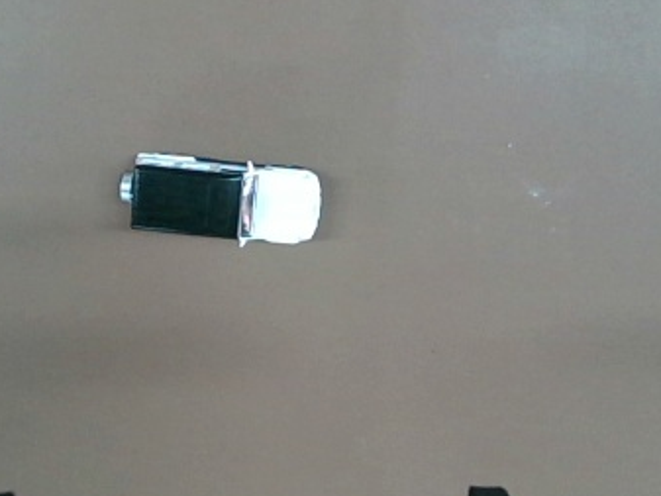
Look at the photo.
the jeep @ column 226, row 200 distance from viewpoint (meters): 0.50
the spot at column 20, row 396 ↔ the jeep @ column 226, row 200 distance (meters): 0.22
3D dist the spot at column 352, row 122 to the spot at column 558, row 393 (meters): 0.25
the spot at column 418, row 304 camera distance (meters): 0.55
the spot at column 558, row 393 depth estimate (meters): 0.57
the spot at column 20, row 396 distance to camera (meters): 0.56
